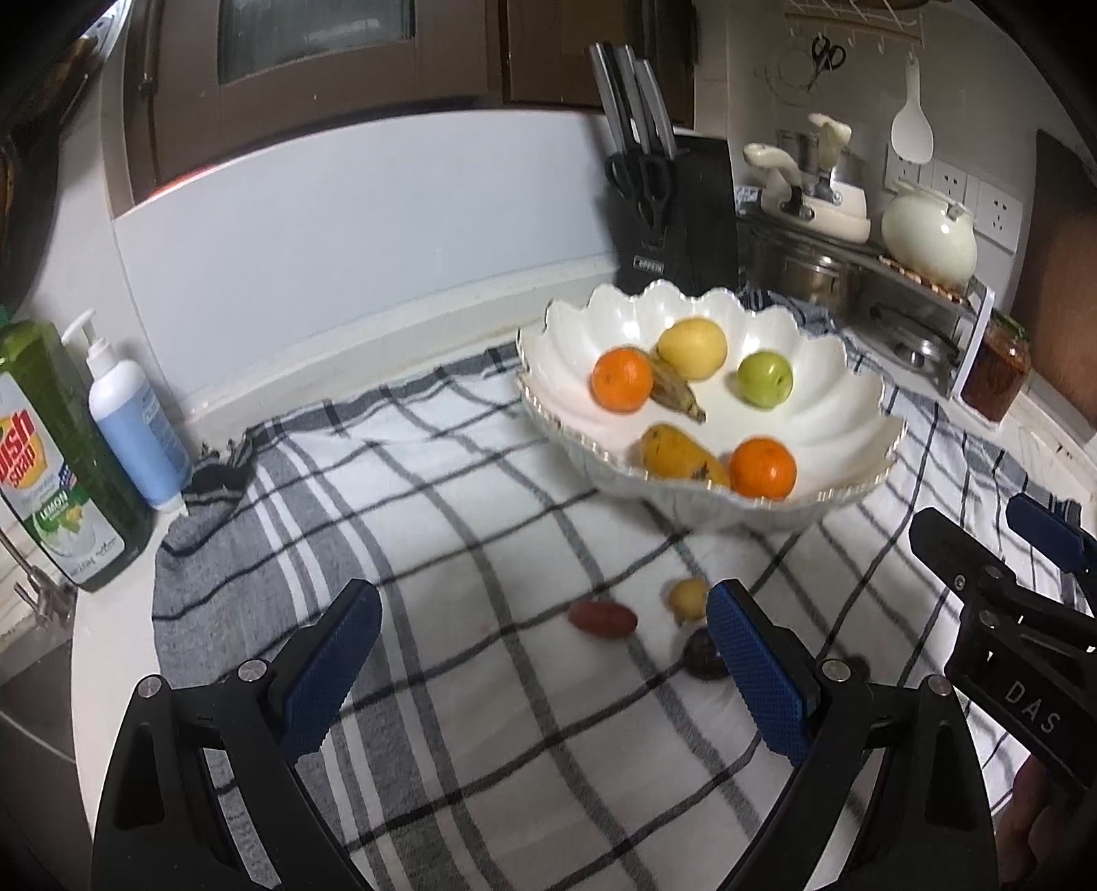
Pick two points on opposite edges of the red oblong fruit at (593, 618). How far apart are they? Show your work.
Real size: about 3.4 cm
Opposite edges: (567, 617), (638, 621)
Size in the image = sqrt((638 - 567)^2 + (621 - 617)^2) = 71 px
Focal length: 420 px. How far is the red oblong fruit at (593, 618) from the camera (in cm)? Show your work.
Depth = focal length * real size / size in the image = 420 * 3.4 / 71 = 20.1 cm
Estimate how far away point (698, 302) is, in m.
0.37
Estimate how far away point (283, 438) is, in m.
0.31
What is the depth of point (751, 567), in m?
0.22
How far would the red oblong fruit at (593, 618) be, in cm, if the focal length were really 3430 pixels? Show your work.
Depth = focal length * real size / size in the image = 3430 * 3.4 / 71 = 164.3 cm
